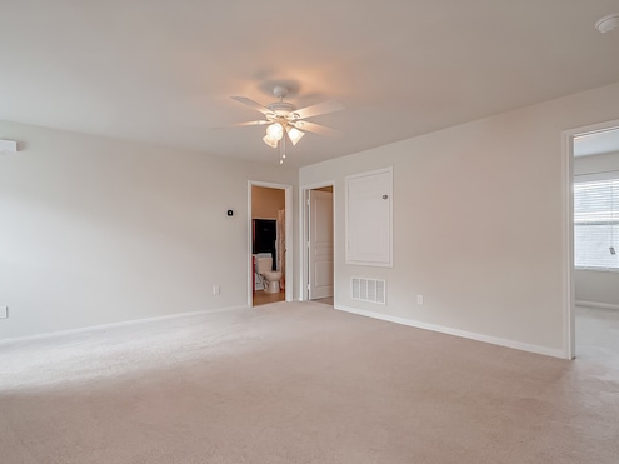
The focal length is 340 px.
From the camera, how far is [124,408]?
2193 mm

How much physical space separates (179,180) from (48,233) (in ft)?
5.74

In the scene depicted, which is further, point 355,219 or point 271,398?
point 355,219

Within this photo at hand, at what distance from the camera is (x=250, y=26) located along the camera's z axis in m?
2.13

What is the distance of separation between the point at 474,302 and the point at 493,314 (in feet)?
0.74

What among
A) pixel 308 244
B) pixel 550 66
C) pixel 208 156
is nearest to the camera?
pixel 550 66

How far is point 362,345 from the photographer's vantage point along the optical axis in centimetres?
369

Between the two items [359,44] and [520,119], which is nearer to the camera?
[359,44]

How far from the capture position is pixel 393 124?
407 cm

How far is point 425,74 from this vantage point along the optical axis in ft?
9.36

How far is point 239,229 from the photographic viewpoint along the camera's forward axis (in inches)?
216

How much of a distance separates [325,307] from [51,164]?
4317 millimetres

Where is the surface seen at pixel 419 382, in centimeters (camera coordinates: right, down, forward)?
(85, 118, 276)

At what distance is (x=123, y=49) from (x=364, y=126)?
263 cm

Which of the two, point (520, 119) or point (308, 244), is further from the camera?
point (308, 244)

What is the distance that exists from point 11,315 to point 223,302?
261 centimetres

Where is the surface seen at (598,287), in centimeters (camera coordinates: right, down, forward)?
(467, 91, 600)

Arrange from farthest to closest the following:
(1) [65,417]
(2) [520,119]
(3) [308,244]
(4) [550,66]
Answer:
1. (3) [308,244]
2. (2) [520,119]
3. (4) [550,66]
4. (1) [65,417]

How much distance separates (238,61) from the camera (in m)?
2.53

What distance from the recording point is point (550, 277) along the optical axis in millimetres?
3502

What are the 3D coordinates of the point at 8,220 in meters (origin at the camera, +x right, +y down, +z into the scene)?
(-3.31, -0.12, 3.53)

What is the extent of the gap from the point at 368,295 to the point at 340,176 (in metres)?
1.93

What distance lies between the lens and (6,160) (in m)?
3.55
